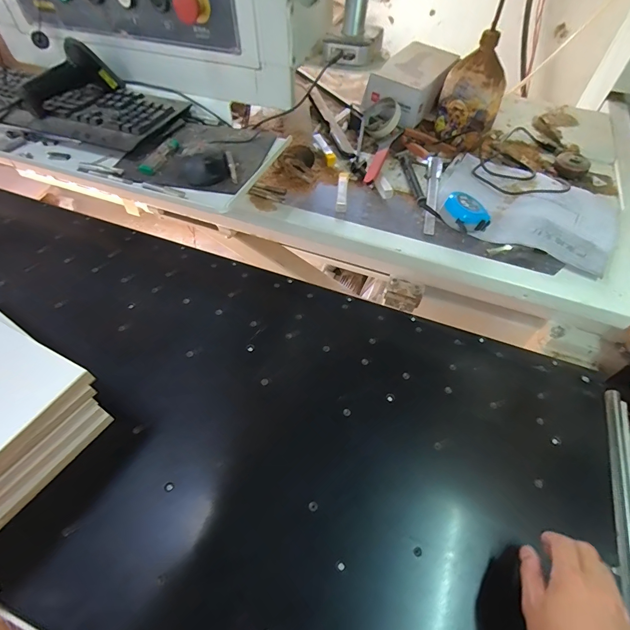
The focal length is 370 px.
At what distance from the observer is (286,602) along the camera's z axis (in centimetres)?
43.3

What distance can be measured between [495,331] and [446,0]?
182.7 cm

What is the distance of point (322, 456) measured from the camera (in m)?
0.53

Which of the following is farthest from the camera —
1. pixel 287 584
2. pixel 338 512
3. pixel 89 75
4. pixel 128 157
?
pixel 89 75

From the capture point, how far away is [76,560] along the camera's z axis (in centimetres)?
44.1

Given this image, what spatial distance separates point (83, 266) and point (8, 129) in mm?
256

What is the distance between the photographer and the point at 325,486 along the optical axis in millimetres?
509

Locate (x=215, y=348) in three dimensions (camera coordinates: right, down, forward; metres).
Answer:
(-0.172, 0.058, 0.633)

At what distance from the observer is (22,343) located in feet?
2.12

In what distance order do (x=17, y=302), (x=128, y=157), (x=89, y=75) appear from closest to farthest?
(x=128, y=157) → (x=89, y=75) → (x=17, y=302)

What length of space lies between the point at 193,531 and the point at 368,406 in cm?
29.7

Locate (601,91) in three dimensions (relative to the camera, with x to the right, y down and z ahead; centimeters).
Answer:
(76.7, -59.8, 98.2)

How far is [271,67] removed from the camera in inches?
22.90

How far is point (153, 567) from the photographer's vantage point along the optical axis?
452mm

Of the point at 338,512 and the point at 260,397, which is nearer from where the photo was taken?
the point at 338,512

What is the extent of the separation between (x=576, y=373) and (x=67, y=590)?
785mm

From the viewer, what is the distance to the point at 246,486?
20.13 inches

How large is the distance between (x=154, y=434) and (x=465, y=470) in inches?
17.90

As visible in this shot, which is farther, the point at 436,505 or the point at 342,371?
the point at 342,371

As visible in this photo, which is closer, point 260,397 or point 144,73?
point 260,397

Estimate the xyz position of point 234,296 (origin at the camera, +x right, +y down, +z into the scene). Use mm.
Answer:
(-155, -35, 710)

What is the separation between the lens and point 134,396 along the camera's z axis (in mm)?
565

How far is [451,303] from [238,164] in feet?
2.35
